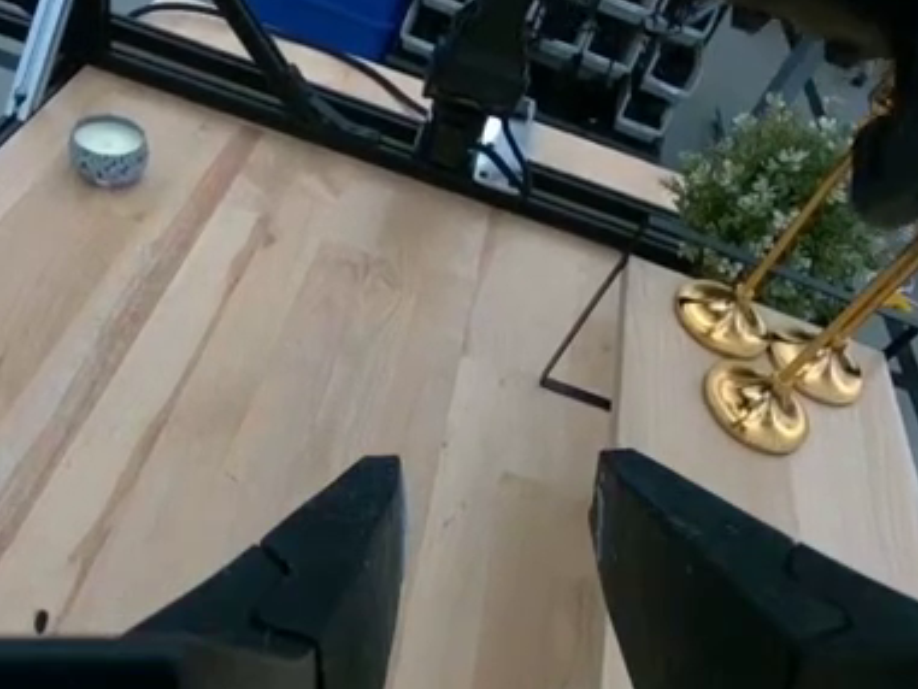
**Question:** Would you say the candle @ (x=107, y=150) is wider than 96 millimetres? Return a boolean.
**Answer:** false

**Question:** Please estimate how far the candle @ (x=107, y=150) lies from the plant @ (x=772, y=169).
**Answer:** They're about 53.3 centimetres apart.

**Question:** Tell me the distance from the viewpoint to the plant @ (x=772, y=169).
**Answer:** The plant @ (x=772, y=169) sits about 60.8 centimetres away.

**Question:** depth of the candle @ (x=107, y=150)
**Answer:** The depth is 63.7 centimetres.

